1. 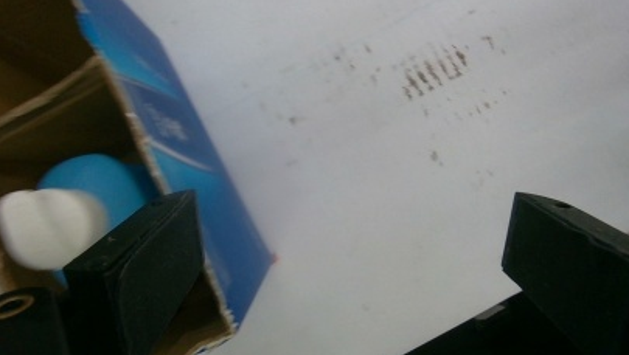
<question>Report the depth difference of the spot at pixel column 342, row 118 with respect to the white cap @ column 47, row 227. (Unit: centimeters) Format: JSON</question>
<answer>{"result_cm": 20.1}</answer>
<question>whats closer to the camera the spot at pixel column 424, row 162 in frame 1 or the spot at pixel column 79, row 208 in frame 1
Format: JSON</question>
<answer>{"result": "spot at pixel column 79, row 208 in frame 1"}</answer>
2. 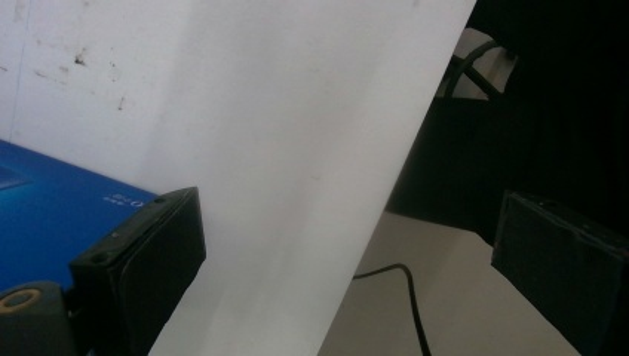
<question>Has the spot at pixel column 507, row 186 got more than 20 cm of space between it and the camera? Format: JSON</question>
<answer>{"result": true}</answer>
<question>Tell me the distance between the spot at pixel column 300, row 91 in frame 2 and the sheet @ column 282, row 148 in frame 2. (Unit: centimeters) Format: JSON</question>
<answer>{"result_cm": 4.6}</answer>
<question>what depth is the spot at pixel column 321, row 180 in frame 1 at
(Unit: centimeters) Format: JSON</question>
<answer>{"result_cm": 32.9}</answer>
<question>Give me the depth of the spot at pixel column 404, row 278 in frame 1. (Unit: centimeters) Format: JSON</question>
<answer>{"result_cm": 32.9}</answer>
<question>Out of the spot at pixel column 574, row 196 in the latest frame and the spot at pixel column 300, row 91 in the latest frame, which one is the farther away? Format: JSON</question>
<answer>{"result": "spot at pixel column 574, row 196 in the latest frame"}</answer>
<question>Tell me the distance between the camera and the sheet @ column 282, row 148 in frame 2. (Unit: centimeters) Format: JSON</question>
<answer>{"result_cm": 25.1}</answer>
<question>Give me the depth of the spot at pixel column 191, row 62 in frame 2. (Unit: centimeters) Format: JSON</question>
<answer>{"result_cm": 23.7}</answer>
